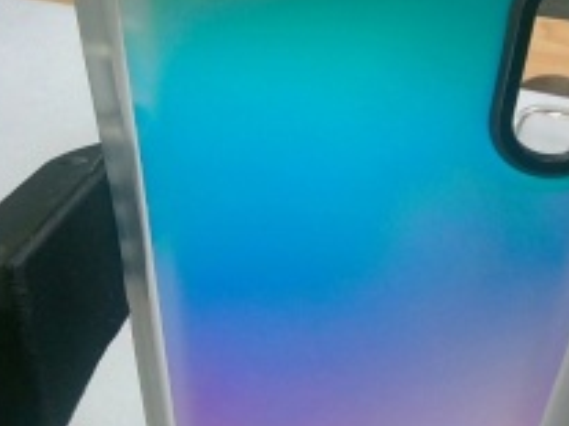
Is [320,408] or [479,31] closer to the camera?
[479,31]

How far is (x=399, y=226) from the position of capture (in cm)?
8.4

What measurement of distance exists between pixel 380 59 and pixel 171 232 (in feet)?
0.13

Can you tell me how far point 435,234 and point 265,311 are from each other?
0.03m

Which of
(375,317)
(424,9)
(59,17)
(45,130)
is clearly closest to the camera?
(424,9)

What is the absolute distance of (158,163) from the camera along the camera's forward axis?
8.2 centimetres

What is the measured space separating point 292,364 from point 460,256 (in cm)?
3.2

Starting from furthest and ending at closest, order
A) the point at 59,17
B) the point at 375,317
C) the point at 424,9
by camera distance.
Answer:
the point at 59,17, the point at 375,317, the point at 424,9

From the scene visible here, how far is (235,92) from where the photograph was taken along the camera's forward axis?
0.08m

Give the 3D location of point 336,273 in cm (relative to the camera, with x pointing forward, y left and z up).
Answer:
(8.8, -0.8, -0.9)

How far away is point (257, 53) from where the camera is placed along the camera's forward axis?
7.3 centimetres

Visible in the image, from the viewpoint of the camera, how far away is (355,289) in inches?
3.53

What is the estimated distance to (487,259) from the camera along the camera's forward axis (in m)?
0.09

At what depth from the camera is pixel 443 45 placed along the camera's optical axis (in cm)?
7.0

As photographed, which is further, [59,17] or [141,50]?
[59,17]

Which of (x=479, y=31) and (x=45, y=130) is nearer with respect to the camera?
(x=479, y=31)

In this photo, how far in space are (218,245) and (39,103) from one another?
16.64 inches

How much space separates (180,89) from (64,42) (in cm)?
48.4

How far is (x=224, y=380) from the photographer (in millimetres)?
100

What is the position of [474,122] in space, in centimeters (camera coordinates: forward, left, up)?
(7.4, -2.4, 1.2)

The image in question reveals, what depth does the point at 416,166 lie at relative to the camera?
0.08 meters

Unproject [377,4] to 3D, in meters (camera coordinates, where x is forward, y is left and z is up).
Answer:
(0.068, -0.011, 0.024)
